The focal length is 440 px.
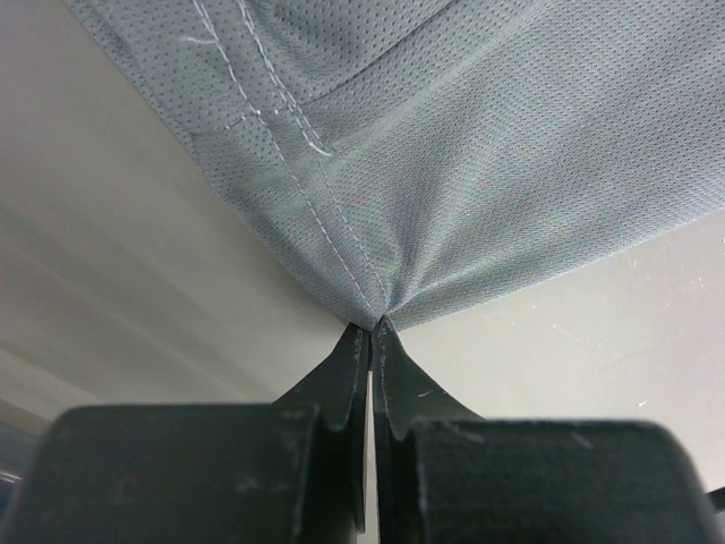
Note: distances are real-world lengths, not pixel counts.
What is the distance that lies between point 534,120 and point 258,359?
113 millimetres

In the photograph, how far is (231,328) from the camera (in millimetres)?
143

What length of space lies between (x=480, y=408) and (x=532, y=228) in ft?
0.304

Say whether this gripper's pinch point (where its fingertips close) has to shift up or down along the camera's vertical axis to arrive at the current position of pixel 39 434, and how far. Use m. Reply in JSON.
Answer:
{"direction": "down", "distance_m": 0.040}

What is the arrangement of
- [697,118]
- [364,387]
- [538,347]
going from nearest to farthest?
[364,387] → [697,118] → [538,347]

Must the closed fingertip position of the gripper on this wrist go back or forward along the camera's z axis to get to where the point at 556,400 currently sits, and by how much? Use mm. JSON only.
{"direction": "forward", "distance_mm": 45}

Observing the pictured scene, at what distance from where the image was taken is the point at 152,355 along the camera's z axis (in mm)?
145

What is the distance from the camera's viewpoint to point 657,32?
0.335 feet

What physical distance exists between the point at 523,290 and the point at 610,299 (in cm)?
3.6

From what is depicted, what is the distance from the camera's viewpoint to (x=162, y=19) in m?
0.089

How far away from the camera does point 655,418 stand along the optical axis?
0.217m

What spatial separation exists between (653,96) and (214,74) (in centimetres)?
10.8

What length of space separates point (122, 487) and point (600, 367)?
0.632 ft

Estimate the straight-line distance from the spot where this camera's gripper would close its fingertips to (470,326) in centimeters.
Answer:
3.6

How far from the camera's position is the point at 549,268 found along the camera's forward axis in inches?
5.50

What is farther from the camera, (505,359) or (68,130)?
(505,359)

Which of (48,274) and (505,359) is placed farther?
(505,359)

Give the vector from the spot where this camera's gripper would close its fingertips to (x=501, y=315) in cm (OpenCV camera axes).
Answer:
(4.6, -0.4, 0.6)

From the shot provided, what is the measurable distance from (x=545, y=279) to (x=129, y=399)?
0.150 m

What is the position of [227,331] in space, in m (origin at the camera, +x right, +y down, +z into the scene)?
(-0.046, 0.019, 0.143)

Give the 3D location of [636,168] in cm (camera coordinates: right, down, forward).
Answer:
(7.4, -2.9, 12.2)

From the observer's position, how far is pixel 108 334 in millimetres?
138

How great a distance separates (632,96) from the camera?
111 millimetres

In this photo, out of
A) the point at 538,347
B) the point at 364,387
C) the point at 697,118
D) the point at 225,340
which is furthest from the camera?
the point at 538,347

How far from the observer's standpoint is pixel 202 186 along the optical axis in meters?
0.112

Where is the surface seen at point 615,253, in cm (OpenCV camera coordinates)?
(8.2, -0.6, 14.5)

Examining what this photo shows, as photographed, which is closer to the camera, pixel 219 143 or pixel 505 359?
pixel 219 143
